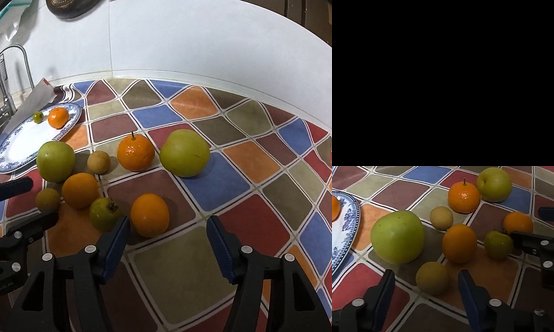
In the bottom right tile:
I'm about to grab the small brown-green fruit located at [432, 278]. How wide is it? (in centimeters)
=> 3
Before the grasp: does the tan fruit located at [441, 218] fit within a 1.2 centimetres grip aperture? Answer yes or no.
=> no
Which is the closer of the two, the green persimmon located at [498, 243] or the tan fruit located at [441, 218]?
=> green persimmon
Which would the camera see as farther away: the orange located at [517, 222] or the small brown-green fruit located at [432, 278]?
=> orange
